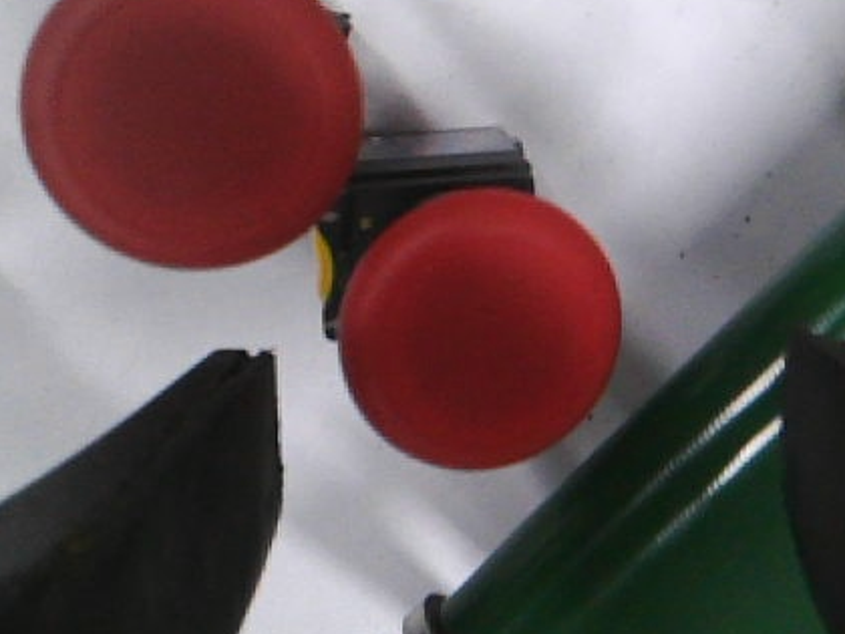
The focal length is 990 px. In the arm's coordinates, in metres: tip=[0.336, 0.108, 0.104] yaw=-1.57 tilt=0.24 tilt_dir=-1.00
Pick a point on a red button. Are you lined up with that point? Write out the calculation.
Red button: at (192, 107)
Spot straight below the gripper: (499, 406)
Offset right in the picture ~ -0.038 m
Offset up in the picture ~ 0.040 m
Picture right, in the arm's axes = (cos(yaw), sin(yaw)) = (cos(-1.57), sin(-1.57)) = (0.001, -1.000)
Picture up, in the arm's axes = (-sin(yaw), cos(yaw)) = (1.000, 0.001)
Move = offset right * picture right + offset up * picture up = -0.038 * (0.001, -1.000) + 0.040 * (1.000, 0.001) = (0.040, 0.038) m
New position = tip + move = (0.336, 0.108) + (0.040, 0.038) = (0.376, 0.146) m
Distance to move = sqrt(0.040**2 + 0.038**2) = 0.055 m
Lined up (within 0.02 m)? 0.055 >= 0.02, so no
